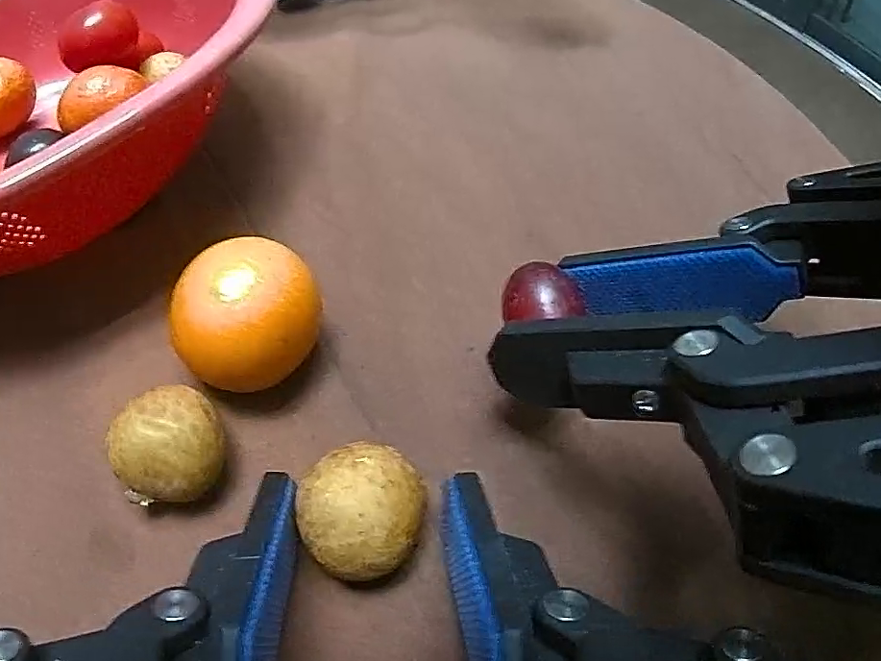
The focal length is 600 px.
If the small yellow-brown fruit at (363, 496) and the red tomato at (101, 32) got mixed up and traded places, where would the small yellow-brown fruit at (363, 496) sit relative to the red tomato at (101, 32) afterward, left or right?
left
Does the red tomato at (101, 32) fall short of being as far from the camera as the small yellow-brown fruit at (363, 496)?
no
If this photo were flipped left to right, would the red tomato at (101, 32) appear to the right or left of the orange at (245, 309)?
right
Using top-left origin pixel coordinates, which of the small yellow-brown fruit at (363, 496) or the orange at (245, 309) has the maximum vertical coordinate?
the small yellow-brown fruit
